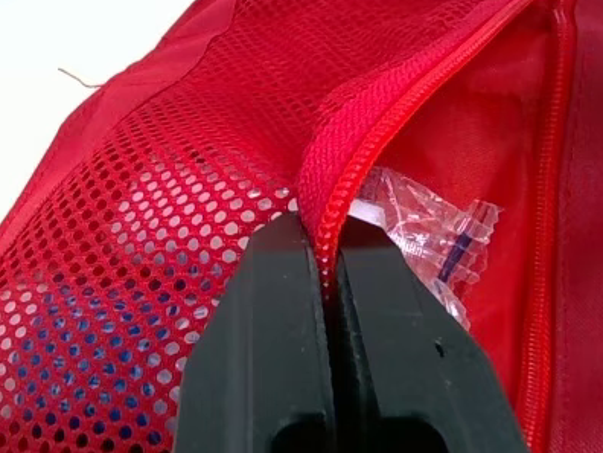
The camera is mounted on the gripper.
In camera coordinates, the point at (x=411, y=331) has a depth of 0.067 m.
In camera coordinates, the point at (x=137, y=398) has a depth of 0.095 m.
In camera coordinates, the point at (x=414, y=363) has a depth of 0.063 m.
In camera coordinates, the point at (x=93, y=41) has a depth of 0.224 m.
In camera coordinates, the point at (x=559, y=264) has a depth of 0.123 m.
In camera coordinates, the point at (x=108, y=16) has a depth of 0.237 m.
